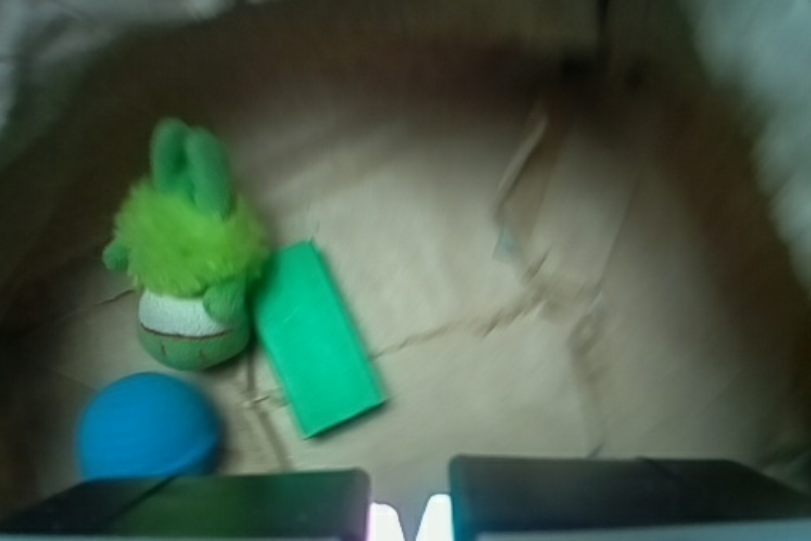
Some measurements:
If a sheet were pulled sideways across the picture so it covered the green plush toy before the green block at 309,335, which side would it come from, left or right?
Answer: left
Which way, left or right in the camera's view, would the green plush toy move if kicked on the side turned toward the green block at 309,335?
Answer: left
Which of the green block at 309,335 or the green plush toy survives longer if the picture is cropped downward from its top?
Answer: the green block
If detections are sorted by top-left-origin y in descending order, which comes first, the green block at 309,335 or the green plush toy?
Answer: the green block
